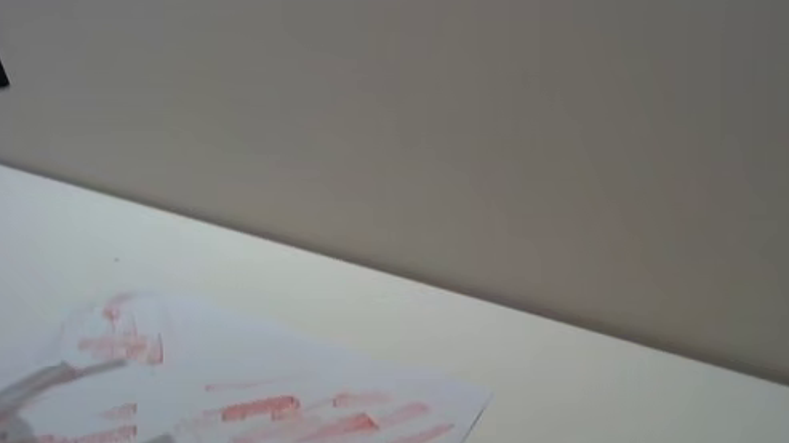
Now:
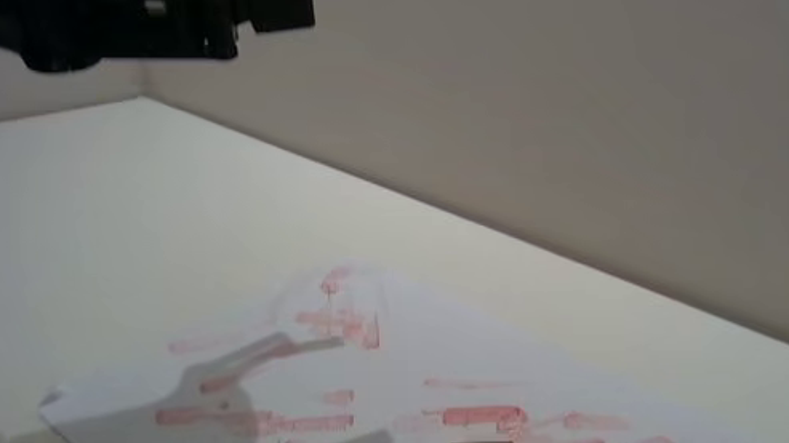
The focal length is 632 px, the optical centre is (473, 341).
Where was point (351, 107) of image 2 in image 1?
[122, 137]
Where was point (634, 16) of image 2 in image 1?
[362, 46]
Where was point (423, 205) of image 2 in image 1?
[208, 225]
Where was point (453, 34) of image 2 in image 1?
[209, 64]
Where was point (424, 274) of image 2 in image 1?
[207, 290]
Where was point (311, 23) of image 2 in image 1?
[8, 88]
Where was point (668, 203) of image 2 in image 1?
[418, 205]
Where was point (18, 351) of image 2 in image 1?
out of view
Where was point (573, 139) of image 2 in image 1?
[331, 155]
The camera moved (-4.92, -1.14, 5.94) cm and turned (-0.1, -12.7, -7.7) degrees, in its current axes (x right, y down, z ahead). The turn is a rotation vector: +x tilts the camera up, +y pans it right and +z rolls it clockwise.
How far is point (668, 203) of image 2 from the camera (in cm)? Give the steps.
Match in image 1: (418, 205)
Lens distortion: small
With the camera's turn undone = (418, 205) rotated by (0.1, 12.7, 7.7) degrees = (577, 206)
Parallax in x = 577 - 668 = -91 px
Pixels from centre = 577 - 473 = 104 px
Depth = (focal length · move right - pixels from centre · move ahead) / parallax = (632 · (-4.92) - 104 · 5.94) / (-91) = (-3109.44 - 617.76) / (-91) = -3727.2 / (-91) = 41.0 cm
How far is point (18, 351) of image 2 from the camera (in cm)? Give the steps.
Match in image 1: out of view, so can't triangulate
Depth by eye ≈ 34.0 cm
